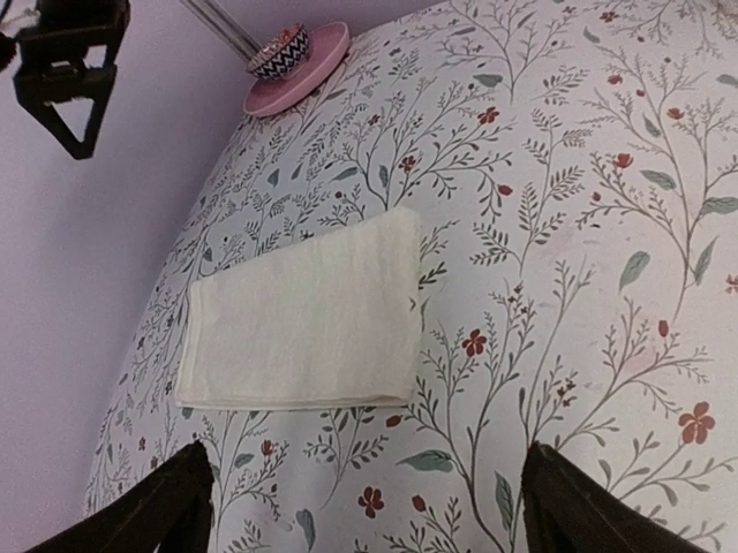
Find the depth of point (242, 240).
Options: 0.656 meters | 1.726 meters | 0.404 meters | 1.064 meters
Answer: 0.404 meters
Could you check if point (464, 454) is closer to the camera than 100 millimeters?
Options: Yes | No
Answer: No
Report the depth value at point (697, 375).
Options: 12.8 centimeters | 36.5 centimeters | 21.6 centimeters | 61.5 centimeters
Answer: 12.8 centimeters
